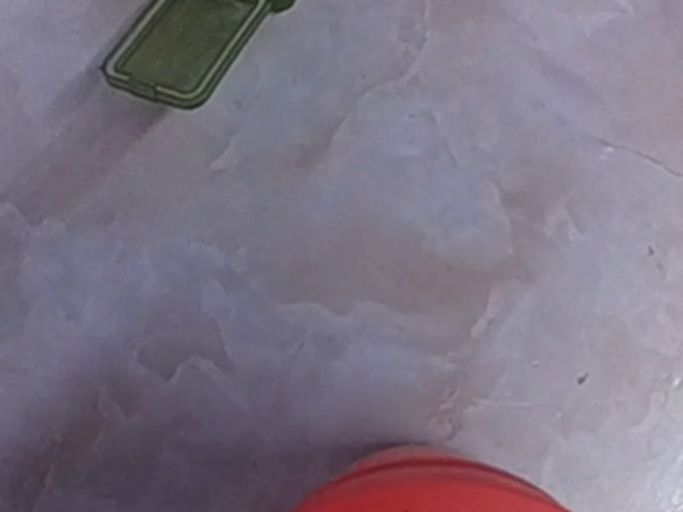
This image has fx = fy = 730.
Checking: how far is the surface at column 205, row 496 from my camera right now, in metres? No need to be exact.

It's roughly 0.17 metres from the lens.

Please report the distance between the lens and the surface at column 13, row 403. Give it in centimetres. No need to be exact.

18 centimetres from the camera.

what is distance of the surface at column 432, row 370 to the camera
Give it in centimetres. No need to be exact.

About 18 centimetres.

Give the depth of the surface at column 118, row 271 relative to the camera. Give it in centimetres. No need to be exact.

It's 18 centimetres away.

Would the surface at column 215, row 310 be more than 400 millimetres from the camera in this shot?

Nope.

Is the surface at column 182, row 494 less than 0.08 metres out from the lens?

Nope.

